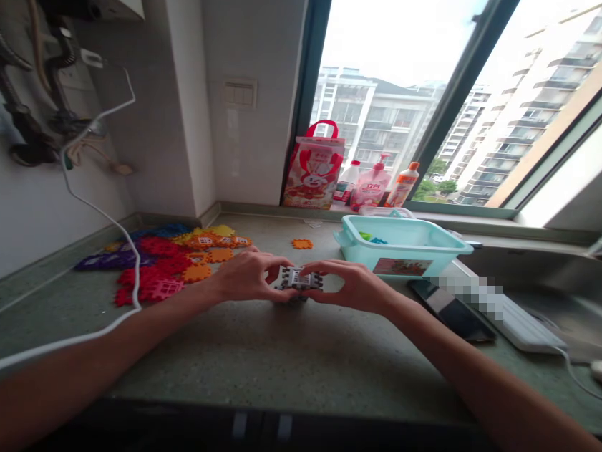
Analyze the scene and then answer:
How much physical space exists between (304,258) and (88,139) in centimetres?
54.6

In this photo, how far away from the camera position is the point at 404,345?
352 mm

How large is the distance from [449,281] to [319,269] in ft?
1.218

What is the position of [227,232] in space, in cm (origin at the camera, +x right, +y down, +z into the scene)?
(-20.8, 2.4, 60.6)

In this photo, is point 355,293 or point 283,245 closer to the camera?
point 355,293

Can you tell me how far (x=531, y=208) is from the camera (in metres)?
0.891

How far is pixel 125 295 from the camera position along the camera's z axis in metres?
0.365

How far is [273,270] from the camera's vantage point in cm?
37.2

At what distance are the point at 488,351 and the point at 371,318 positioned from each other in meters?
0.177

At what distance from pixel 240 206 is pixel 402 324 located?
2.114ft

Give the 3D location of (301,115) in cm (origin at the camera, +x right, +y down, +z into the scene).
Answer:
(-0.1, -44.5, 68.0)

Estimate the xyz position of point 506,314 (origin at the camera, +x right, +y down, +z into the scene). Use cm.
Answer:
(35.6, 20.4, 41.6)

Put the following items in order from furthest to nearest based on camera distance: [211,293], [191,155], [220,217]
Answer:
[220,217] → [191,155] → [211,293]

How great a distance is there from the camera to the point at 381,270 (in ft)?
1.627

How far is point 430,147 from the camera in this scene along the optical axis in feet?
2.487

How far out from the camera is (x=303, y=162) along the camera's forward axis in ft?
1.985

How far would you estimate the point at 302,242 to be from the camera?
23.60 inches

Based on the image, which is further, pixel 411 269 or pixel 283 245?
pixel 283 245

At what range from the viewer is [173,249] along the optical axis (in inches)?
19.54

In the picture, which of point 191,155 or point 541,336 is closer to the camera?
point 541,336

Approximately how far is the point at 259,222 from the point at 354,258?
350mm

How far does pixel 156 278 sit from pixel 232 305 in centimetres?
16.2

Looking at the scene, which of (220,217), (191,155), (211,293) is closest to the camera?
(211,293)
